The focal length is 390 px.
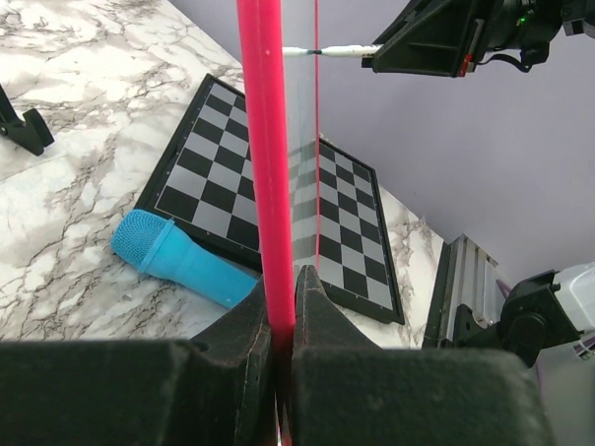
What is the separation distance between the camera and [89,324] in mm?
281

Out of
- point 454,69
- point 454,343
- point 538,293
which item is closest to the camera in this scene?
point 454,69

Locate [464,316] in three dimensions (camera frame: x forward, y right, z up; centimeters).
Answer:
(54.5, 24.0, -13.5)

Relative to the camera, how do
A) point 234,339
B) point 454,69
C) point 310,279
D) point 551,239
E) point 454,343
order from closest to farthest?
1. point 234,339
2. point 310,279
3. point 454,69
4. point 454,343
5. point 551,239

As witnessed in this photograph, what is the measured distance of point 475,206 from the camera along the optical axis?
2.284 feet

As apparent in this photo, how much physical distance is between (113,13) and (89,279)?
470 millimetres

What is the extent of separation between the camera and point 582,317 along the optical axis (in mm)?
386

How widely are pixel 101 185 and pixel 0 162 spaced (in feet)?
0.25

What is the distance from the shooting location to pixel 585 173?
23.75 inches

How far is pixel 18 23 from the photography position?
45.2cm

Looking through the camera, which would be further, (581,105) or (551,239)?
(551,239)

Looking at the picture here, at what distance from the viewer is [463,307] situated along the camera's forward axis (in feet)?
1.84

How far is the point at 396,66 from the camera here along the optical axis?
339 millimetres

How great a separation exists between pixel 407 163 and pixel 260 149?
683 millimetres

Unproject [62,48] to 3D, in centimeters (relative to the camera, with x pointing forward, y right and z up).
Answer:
(46.6, -28.1, 20.8)

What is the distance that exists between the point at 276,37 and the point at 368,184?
1.916ft

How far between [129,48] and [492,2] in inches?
18.23

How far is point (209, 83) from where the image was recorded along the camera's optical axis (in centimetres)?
56.3

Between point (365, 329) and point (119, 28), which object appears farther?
point (119, 28)

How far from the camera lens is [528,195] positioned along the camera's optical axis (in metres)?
0.65

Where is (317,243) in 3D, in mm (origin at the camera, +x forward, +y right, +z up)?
(452, 24, -24)

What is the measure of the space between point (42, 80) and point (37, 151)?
0.384 ft

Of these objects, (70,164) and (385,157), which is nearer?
(70,164)
